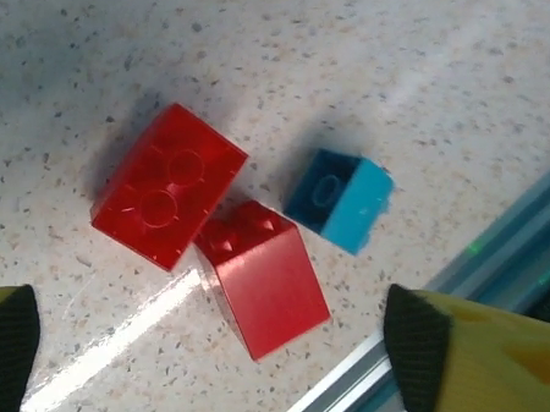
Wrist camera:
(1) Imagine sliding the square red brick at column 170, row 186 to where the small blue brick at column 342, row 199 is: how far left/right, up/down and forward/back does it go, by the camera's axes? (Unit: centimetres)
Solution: 5.9 centimeters right, 0.6 centimeters down, 0.8 centimeters forward
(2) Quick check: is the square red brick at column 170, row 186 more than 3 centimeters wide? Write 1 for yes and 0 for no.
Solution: 1
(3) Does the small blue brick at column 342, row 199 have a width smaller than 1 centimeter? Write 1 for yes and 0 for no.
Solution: 0
